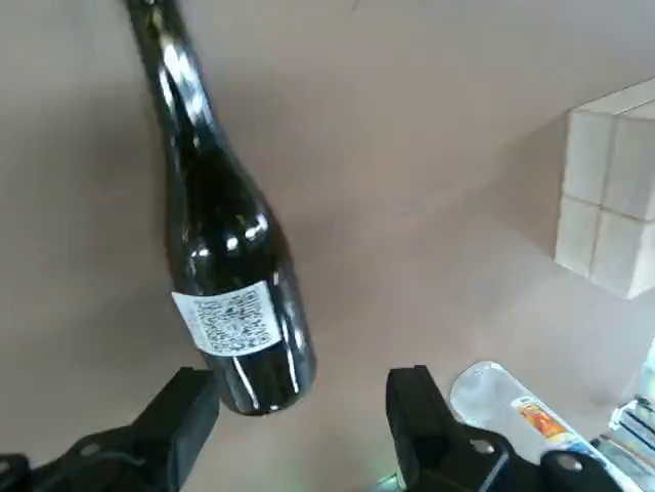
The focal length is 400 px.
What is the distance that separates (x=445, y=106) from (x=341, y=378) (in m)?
0.303

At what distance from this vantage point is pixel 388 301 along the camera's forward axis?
42.5 cm

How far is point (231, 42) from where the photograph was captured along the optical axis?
0.872ft

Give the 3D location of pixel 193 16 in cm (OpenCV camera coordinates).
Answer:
(-8.8, -14.9, 25.1)

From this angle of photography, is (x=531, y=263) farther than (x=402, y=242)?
Yes

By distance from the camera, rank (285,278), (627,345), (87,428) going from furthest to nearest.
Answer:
1. (627,345)
2. (87,428)
3. (285,278)

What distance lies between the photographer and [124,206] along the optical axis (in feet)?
0.921

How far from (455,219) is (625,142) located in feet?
0.567

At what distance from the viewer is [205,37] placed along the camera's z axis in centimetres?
25.8

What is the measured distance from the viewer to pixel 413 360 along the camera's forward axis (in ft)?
1.589

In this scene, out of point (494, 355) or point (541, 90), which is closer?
point (541, 90)

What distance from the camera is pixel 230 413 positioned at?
400mm

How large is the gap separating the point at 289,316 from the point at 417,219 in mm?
178

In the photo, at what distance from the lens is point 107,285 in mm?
298

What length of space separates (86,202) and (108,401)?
17.9cm

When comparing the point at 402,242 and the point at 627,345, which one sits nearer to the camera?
the point at 402,242

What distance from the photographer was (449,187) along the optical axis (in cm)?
39.4

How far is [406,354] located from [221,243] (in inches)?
11.93

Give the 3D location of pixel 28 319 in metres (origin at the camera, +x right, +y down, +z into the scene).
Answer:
(-0.220, 0.050, 0.286)

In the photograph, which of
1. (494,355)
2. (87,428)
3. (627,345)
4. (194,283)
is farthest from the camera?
(627,345)

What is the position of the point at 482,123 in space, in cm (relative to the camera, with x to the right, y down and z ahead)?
(14.6, -12.2, 37.9)

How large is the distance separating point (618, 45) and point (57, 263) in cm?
55.5

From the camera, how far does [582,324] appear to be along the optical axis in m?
0.616
